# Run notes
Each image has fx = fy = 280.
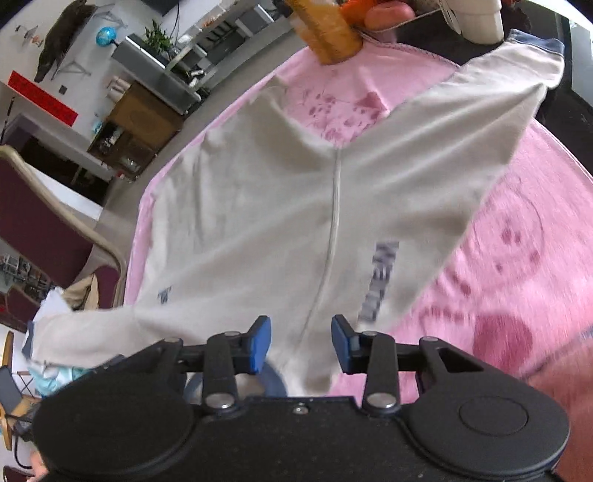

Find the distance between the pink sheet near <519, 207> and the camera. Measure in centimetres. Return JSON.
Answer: {"value_cm": 16.3}
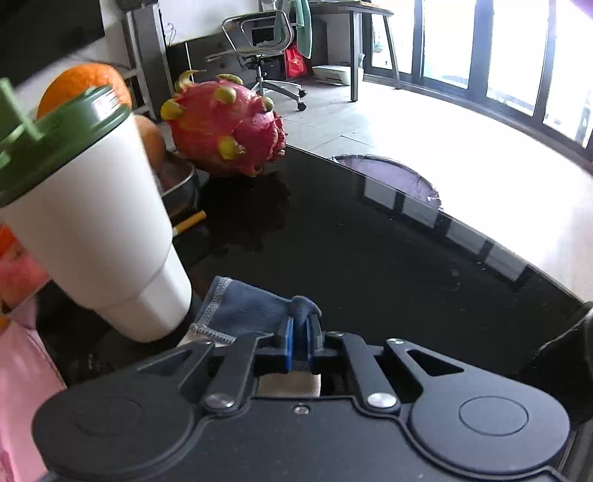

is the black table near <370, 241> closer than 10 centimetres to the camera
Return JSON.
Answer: {"value": false}
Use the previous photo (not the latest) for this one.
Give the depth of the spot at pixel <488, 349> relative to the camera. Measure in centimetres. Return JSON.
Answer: {"value_cm": 14.4}
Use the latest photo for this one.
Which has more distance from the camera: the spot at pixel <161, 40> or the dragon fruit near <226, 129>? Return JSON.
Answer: {"value": "spot at pixel <161, 40>"}
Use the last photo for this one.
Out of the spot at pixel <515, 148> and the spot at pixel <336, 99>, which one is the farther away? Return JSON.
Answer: {"value": "spot at pixel <336, 99>"}
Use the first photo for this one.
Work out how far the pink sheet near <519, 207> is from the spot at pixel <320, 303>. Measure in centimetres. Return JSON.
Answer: {"value_cm": 18.5}
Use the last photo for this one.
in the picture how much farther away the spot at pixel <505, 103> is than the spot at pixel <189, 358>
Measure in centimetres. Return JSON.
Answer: {"value_cm": 133.3}
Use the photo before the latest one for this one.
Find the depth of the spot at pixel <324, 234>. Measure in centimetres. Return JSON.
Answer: {"value_cm": 25.8}
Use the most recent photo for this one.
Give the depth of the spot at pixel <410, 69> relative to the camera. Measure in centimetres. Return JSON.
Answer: {"value_cm": 175.8}
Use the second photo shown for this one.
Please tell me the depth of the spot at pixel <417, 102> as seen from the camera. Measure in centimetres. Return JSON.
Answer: {"value_cm": 170.2}
